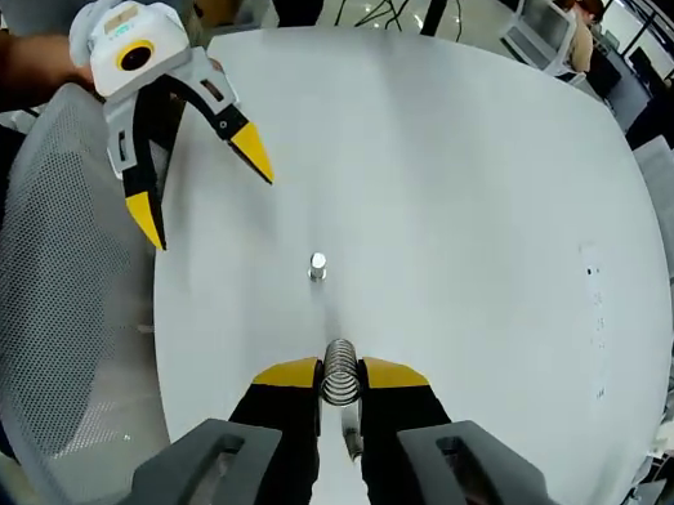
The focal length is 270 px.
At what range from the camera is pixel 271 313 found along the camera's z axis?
241 millimetres

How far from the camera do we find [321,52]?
346mm

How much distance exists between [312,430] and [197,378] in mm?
211

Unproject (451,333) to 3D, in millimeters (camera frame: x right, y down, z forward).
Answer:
(116, 82, 251)

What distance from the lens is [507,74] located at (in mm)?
398

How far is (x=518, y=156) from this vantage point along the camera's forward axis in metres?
0.33

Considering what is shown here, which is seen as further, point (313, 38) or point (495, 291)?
point (313, 38)

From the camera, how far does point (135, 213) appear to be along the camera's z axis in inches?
6.29

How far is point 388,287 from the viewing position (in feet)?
0.84

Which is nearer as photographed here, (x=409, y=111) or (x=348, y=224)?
(x=348, y=224)

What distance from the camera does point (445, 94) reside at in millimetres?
344

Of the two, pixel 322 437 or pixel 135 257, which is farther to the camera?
pixel 135 257

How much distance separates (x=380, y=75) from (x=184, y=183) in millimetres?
310

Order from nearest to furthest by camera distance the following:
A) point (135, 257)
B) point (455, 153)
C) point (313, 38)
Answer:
point (135, 257)
point (455, 153)
point (313, 38)

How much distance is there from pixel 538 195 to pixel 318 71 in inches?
14.44

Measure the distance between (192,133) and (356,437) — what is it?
384mm

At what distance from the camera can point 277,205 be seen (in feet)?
0.88

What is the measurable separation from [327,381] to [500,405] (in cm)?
25.6

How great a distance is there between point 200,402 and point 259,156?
0.754 ft

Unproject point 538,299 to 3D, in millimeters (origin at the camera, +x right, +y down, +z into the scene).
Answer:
(250, 61, 269)

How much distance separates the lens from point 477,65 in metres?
0.39

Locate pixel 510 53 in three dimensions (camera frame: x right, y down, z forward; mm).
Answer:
(1139, -1264, 1131)

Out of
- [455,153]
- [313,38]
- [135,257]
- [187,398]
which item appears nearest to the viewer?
[187,398]
